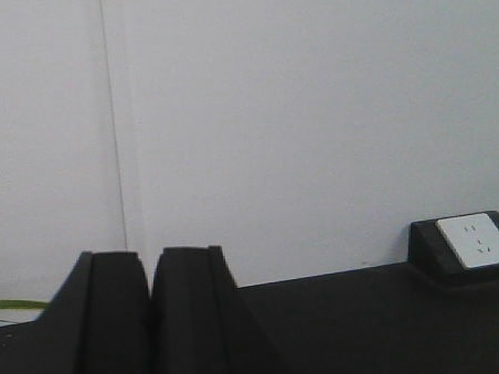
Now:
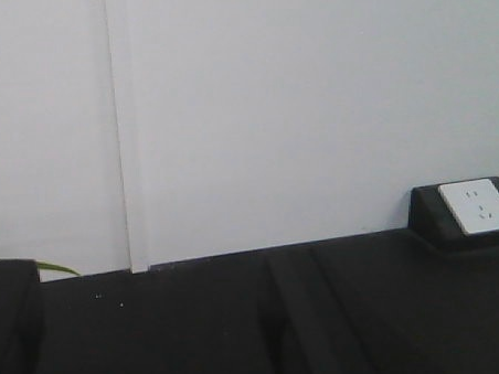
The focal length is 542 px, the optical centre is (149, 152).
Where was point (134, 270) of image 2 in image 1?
hidden
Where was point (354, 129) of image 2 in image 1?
[351, 165]
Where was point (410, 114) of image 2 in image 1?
[405, 150]
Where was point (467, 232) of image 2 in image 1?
[466, 266]
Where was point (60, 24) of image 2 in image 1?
[62, 68]
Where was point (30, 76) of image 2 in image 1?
[33, 118]
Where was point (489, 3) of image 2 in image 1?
[477, 42]
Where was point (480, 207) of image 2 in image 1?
[479, 242]
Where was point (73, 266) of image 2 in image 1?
hidden
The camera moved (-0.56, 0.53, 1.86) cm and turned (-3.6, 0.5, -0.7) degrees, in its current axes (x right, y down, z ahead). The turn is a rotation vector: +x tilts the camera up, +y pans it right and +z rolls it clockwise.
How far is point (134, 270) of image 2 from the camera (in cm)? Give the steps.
Same point in image 1: hidden, so can't triangulate
Depth ≈ 80.7 cm
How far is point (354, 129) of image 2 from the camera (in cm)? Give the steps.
Same point in image 1: (351, 165)
Lens distortion: small
Without the rotation = (351, 165) rotated by (3.6, -0.5, 0.7) degrees = (346, 133)
Disparity in x = 346 - 354 = -8 px, too small to triangulate
Depth ≈ 80.7 cm
